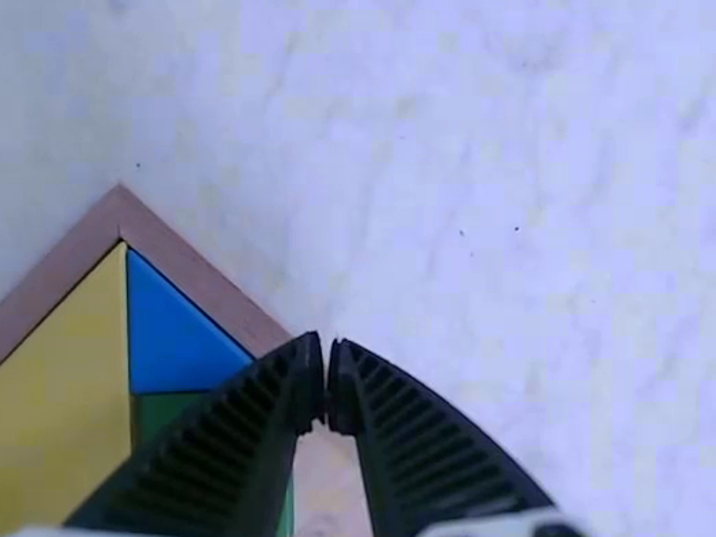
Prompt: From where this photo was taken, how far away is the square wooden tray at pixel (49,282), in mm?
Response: Around 148 millimeters.

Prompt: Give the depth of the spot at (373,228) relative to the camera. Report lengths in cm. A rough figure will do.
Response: Around 16 centimeters.

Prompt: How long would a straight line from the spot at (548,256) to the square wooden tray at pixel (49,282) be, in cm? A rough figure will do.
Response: Around 13 centimeters.

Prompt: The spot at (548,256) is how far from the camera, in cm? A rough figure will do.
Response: Around 17 centimeters.

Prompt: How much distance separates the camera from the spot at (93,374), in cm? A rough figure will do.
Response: Around 15 centimeters.

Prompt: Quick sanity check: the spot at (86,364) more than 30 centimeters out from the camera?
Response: No.

